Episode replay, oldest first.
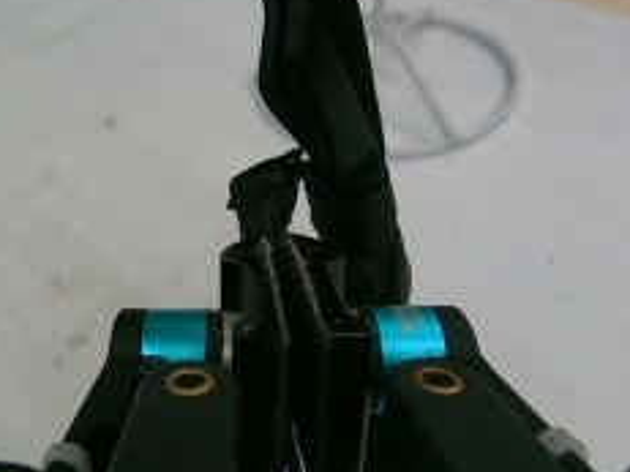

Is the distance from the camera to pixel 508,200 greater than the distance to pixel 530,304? yes
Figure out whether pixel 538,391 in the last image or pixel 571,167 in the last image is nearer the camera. pixel 538,391 in the last image
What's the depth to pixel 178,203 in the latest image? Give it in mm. ~271 millimeters
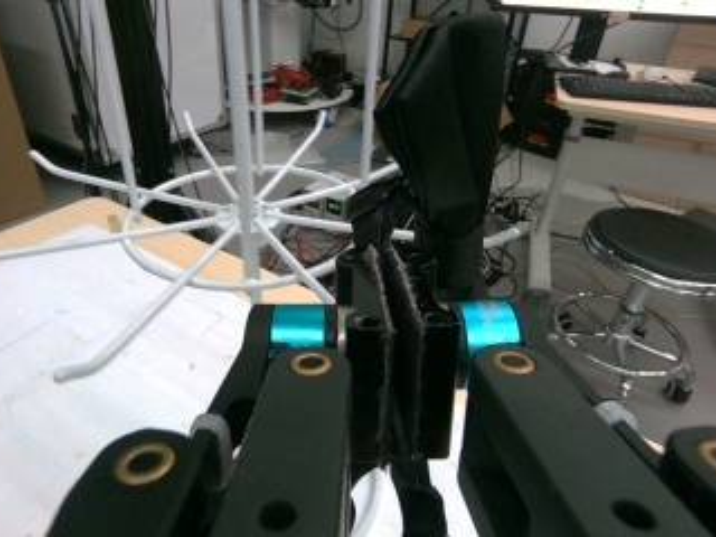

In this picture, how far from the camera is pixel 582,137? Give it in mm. ~1680 millimeters
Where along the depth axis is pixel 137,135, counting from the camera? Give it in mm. ~1236 millimeters
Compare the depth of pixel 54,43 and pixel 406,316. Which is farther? pixel 54,43
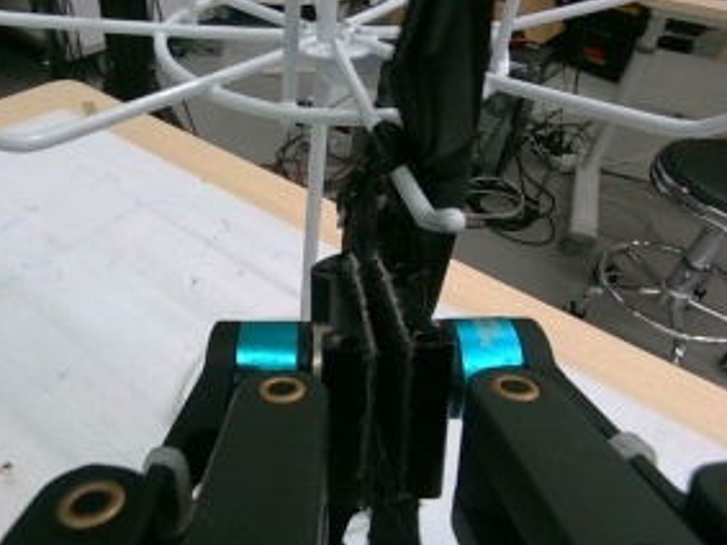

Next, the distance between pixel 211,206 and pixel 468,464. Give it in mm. ~382 millimeters
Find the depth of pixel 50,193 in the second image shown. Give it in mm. ~1898 millimeters
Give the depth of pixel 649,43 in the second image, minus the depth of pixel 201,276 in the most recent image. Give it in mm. 1871 millimeters
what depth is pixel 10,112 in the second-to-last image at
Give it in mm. ~1540 millimeters
